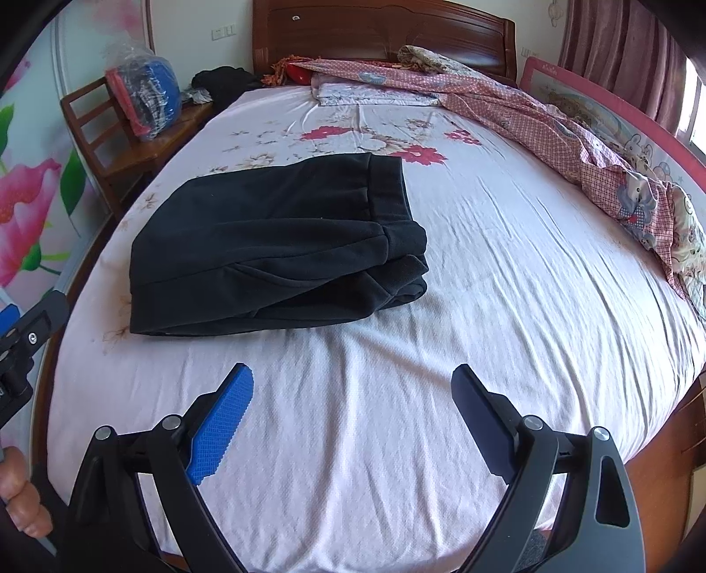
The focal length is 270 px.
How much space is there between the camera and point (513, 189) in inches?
16.87

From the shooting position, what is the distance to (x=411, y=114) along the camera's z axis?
671 millimetres

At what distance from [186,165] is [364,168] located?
0.467m

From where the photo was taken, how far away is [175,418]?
6.8 centimetres

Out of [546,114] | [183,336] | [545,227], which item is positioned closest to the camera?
[183,336]

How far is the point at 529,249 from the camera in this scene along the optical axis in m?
0.327

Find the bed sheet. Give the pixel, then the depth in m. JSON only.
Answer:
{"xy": [507, 308], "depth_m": 0.266}

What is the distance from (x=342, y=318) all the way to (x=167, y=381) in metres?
0.182

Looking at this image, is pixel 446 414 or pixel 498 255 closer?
pixel 446 414

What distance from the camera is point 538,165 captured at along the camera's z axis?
0.521 meters

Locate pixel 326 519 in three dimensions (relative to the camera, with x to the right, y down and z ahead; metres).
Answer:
(-0.020, 0.169, 0.154)

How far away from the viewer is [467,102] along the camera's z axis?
71.6 cm

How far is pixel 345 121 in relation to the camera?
59.9 cm

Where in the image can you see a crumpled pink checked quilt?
[595,145]

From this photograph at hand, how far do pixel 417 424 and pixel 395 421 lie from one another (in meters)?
0.018

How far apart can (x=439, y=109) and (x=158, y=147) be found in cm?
100.5

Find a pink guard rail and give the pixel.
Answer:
[626,114]

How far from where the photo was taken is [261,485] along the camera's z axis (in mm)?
166

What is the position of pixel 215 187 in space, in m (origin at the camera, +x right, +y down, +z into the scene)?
(-0.166, -0.130, 0.281)

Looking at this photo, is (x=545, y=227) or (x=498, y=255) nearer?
(x=498, y=255)
